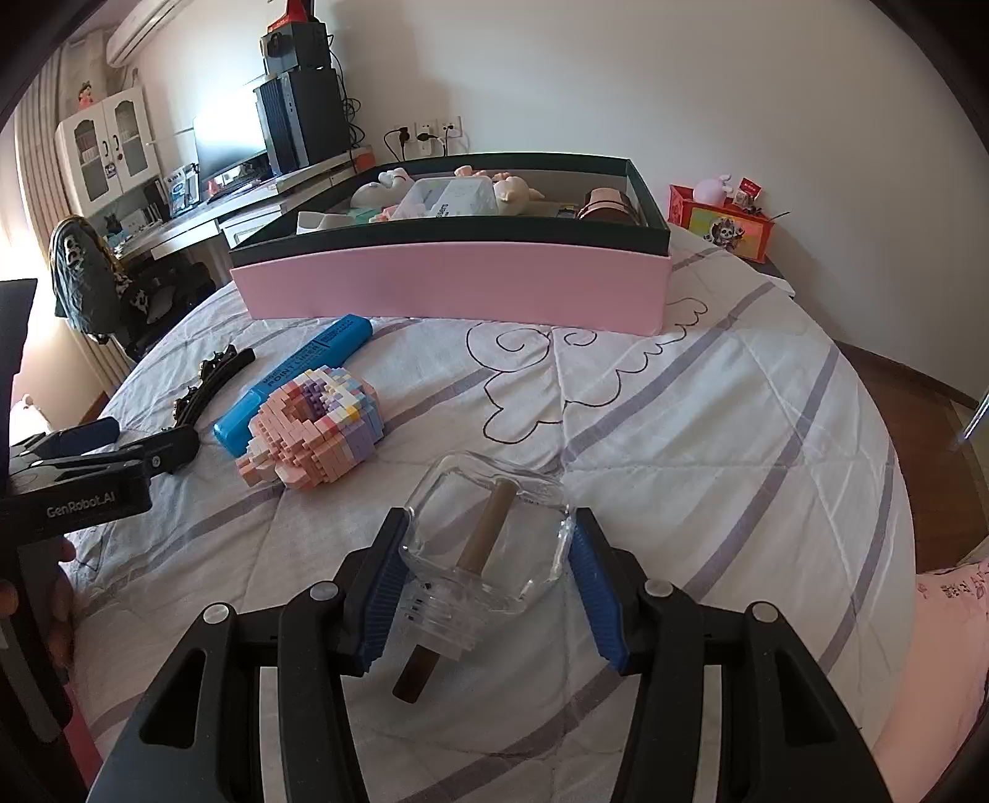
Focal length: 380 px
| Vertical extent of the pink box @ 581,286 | 3.9cm |
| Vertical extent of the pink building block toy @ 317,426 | 2.1cm |
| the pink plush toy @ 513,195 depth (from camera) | 28.2cm |
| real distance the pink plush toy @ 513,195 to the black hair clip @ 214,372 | 26.6cm |
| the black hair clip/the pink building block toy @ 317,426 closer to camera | The pink building block toy |
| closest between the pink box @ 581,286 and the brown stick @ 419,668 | The brown stick |
